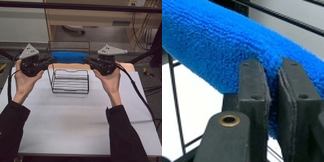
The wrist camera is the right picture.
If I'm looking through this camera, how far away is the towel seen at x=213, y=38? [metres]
0.116m

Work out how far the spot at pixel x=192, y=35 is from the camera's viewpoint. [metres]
0.148m

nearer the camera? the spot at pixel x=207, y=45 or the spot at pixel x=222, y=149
the spot at pixel x=222, y=149

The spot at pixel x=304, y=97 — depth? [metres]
0.069m

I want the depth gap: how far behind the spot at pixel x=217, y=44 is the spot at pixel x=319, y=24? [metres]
1.404m

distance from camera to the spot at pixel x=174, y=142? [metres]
0.433m

